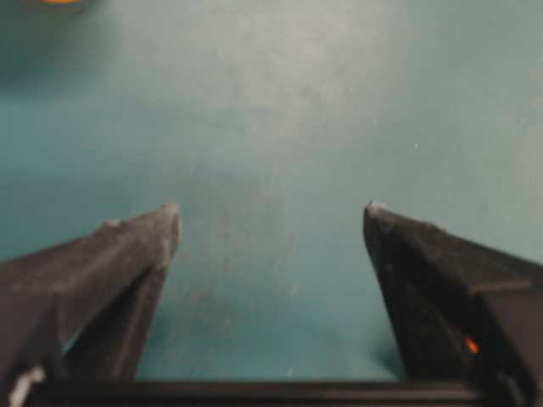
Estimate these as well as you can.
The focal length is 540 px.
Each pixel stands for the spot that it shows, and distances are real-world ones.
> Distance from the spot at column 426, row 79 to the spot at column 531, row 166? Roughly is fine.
0.06 m
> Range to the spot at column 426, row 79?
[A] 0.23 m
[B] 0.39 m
[A] 0.23 m
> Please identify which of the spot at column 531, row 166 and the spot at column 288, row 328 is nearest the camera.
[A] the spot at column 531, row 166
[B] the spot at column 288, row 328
[B] the spot at column 288, row 328
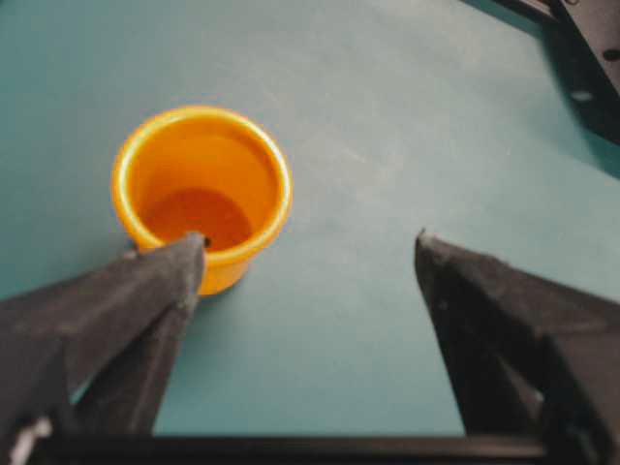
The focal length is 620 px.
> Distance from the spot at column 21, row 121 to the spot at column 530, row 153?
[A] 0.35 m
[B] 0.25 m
[B] 0.25 m
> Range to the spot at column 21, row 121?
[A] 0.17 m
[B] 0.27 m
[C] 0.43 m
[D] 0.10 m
[B] 0.27 m
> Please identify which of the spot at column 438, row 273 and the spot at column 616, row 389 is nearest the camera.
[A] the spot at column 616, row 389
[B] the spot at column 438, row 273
[A] the spot at column 616, row 389
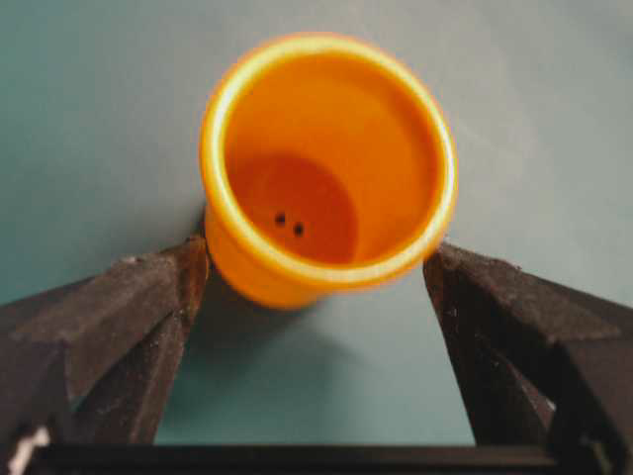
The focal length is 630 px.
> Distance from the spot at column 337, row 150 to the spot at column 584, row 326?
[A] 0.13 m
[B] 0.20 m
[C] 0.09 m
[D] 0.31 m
[C] 0.09 m
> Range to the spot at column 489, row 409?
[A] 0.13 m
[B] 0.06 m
[A] 0.13 m
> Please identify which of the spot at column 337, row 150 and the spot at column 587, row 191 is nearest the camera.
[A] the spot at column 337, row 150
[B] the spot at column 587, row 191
[A] the spot at column 337, row 150
